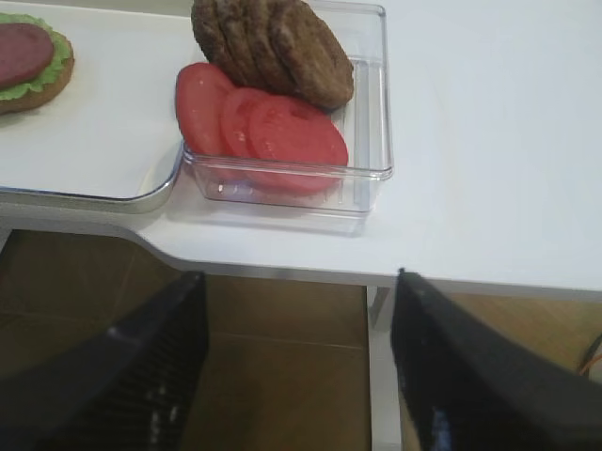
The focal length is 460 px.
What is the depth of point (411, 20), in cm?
47.3
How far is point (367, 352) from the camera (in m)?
1.074
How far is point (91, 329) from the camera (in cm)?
106.5
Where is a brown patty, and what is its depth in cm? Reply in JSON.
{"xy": [210, 37], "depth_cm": 32.4}
